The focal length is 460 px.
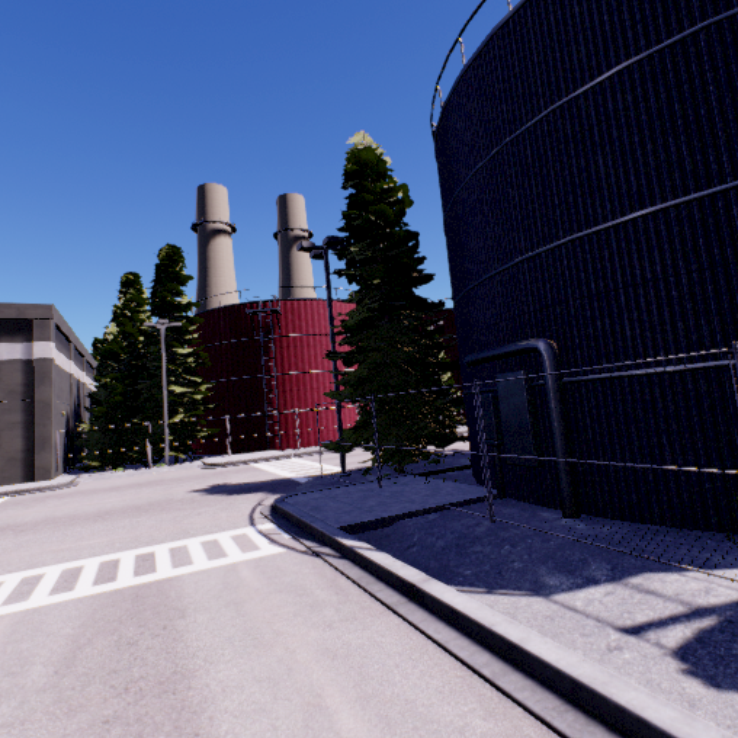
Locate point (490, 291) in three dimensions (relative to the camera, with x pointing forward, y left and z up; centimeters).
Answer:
(1272, -336, 218)

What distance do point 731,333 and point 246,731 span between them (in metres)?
9.26

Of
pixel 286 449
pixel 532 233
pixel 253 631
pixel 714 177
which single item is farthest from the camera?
pixel 286 449

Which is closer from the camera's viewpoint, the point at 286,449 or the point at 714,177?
the point at 714,177

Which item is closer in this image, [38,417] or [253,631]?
[253,631]

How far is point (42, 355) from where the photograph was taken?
29.1m

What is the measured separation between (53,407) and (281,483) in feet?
59.9

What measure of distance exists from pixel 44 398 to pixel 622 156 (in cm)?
3249

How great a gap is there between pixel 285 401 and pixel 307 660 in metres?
32.6

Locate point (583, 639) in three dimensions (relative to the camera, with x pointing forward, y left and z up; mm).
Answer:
(5872, -2656, -3334)

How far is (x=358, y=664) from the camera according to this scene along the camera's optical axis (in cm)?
545

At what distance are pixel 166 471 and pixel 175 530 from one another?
18767 mm

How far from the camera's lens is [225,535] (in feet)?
39.5

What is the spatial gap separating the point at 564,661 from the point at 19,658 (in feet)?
22.5

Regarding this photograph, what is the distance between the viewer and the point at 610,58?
9.34 meters

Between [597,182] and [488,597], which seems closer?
[488,597]

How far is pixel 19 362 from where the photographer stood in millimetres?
28760

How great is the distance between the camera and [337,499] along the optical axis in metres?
14.0

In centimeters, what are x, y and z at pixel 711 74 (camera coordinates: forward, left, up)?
(820, -625, 538)

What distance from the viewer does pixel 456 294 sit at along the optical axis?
15.5 m

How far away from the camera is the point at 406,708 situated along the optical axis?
460 cm

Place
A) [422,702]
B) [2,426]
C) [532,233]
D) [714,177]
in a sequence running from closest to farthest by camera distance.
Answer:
[422,702], [714,177], [532,233], [2,426]

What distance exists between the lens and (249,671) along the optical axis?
218 inches
